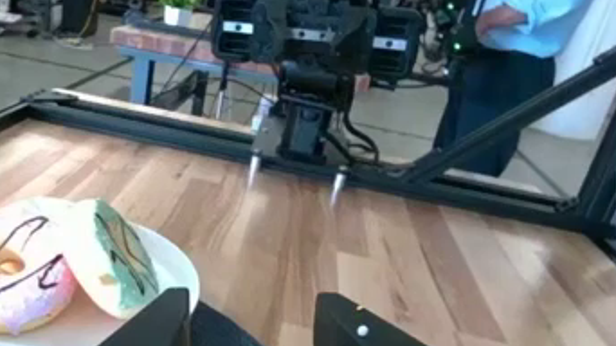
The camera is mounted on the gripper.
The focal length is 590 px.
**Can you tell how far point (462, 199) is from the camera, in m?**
Its depth is about 0.762 m.

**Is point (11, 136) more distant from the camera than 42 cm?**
Yes

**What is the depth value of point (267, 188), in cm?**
Roughly 68.1 cm.

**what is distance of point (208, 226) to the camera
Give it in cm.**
Depth: 54.9 cm.

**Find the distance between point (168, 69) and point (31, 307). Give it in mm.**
My estimate is 2258 mm.

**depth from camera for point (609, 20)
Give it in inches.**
Somewhere near 126.0 in.

